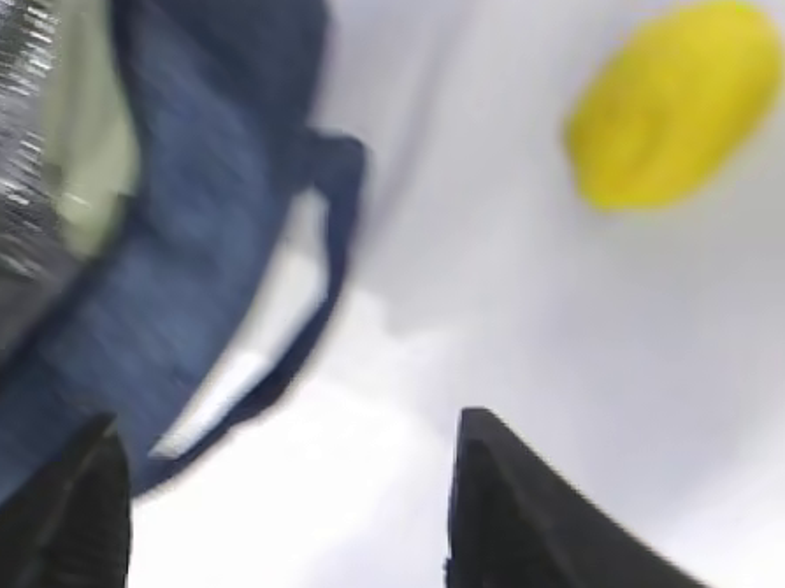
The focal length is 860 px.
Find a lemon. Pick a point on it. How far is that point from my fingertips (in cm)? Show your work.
Where the fingertips would meet: pixel (281, 469), depth ≈ 12.1 cm
Lemon: pixel (673, 100), depth ≈ 25.0 cm
Forward = object depth - fingertip depth = 25.0 - 12.1 = 12.9 cm
Right of the fingertips ≈ 11.2 cm
Down from the fingertips ≈ -8.0 cm
Straight-line distance = √(forward² + right² + down²) = √(12.9² + 11.2² + (-8.0)²) = 18.9 cm
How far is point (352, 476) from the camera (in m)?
0.35
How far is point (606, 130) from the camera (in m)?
0.27
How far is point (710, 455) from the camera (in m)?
0.26
